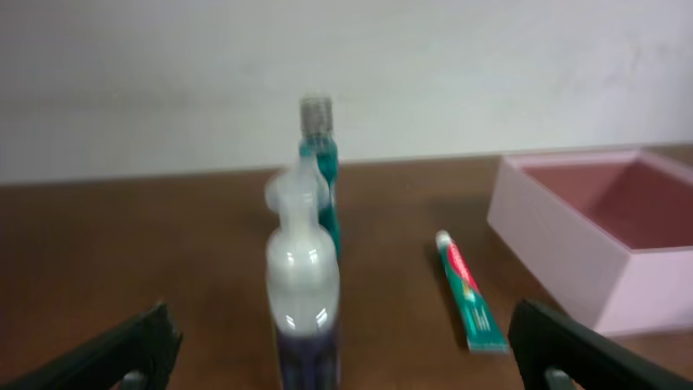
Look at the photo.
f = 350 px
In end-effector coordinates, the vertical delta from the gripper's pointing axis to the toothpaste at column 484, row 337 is 0.16 m down.
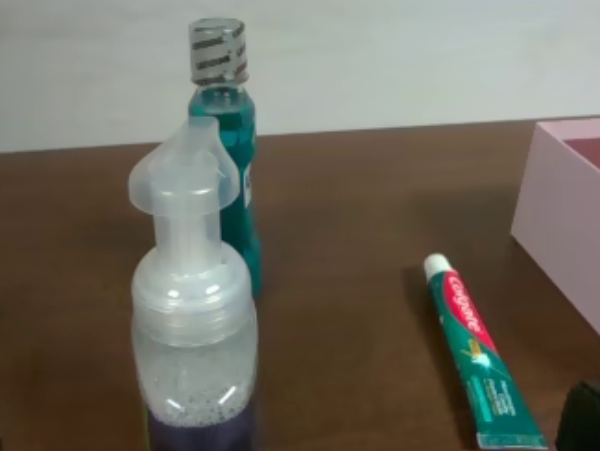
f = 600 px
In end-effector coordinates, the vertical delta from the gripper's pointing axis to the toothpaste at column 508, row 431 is 0.16 m down.
